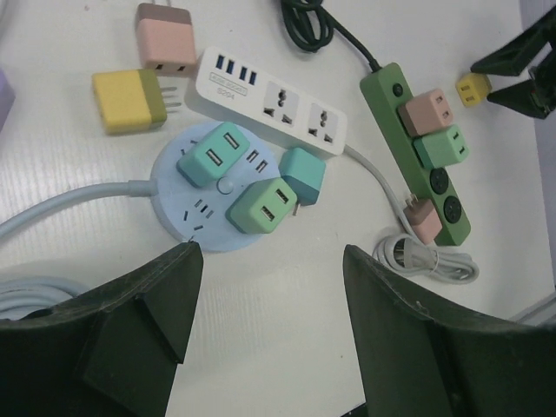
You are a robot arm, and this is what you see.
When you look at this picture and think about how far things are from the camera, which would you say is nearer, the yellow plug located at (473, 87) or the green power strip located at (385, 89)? the green power strip
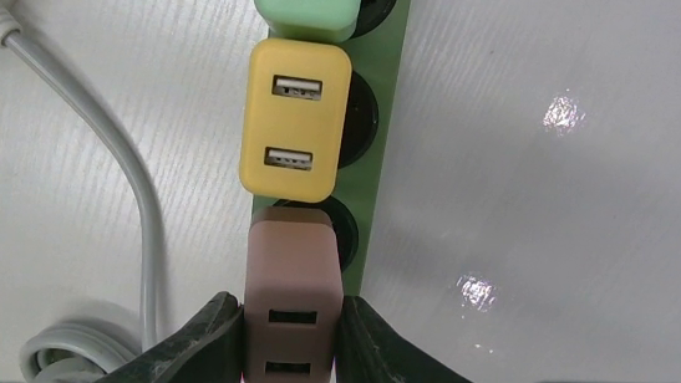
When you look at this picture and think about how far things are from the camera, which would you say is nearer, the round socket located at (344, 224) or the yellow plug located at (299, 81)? the yellow plug
